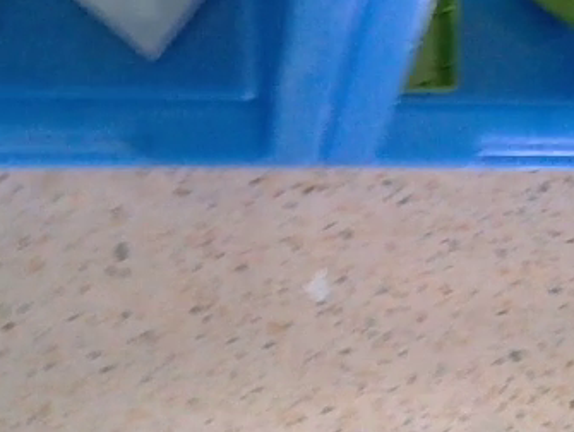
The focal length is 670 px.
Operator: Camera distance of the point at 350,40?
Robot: Around 4.7 inches
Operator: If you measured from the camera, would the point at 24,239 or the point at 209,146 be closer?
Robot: The point at 209,146
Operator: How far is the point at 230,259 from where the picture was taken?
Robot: Around 8.4 inches
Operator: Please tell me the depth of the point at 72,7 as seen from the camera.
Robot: Around 7.8 inches
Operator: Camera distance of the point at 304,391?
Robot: Around 8.6 inches
